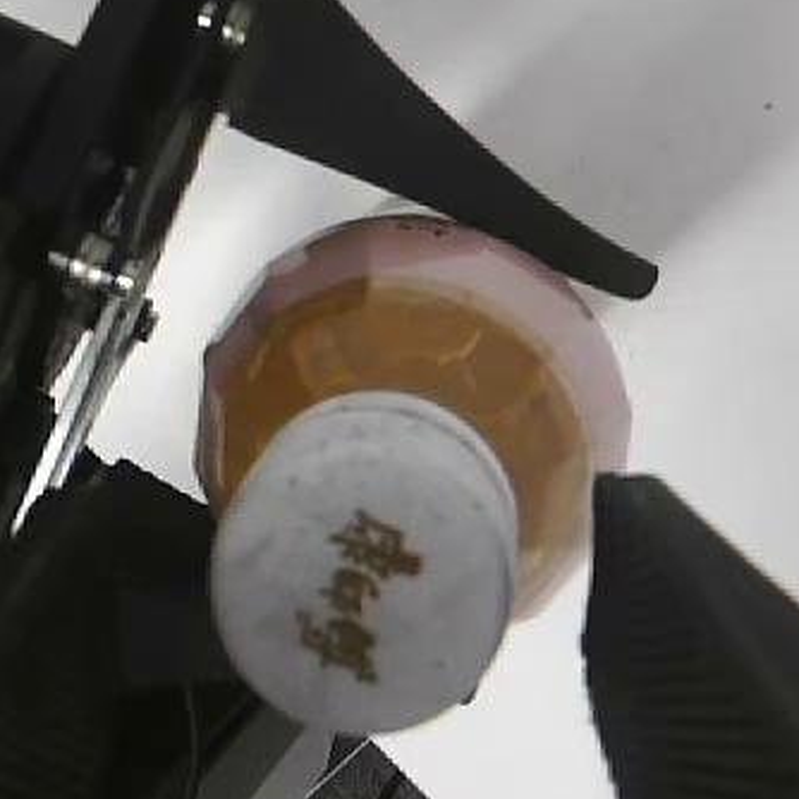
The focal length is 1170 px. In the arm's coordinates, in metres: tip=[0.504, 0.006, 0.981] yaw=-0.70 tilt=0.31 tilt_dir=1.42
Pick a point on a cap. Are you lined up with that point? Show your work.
Cap: pixel (362, 594)
Where the gripper would land: (355, 567)
Offset right in the picture ≈ 0.002 m
Offset up in the picture ≈ 0.001 m
Picture right, in the arm's axes = (cos(yaw), sin(yaw)) = (cos(-0.70), sin(-0.70)) = (0.765, -0.644)
Picture up, in the arm's axes = (-sin(yaw), cos(yaw)) = (0.644, 0.765)
Move = offset right · picture right + offset up · picture up = 0.002 · (0.765, -0.644) + 0.001 · (0.644, 0.765) = (0.002, -0.001) m
New position = tip + move = (0.504, 0.006) + (0.002, -0.001) = (0.506, 0.005) m
Distance to move = √(0.002² + (-0.001)²) = 0.002 m
Lined up (within 0.02 m)? 0.002 < 0.02, so yes
